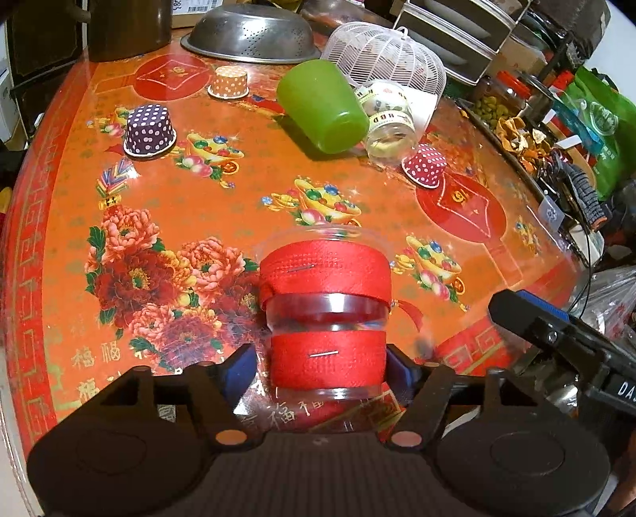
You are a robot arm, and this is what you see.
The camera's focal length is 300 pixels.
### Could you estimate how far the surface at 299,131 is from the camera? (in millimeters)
276 millimeters

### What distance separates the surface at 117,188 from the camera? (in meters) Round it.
0.19 meters

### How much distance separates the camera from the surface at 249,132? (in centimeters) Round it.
26 centimeters

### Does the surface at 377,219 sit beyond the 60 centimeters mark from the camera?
No

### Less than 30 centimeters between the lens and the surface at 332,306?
Yes

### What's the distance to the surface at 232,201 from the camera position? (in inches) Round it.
8 inches

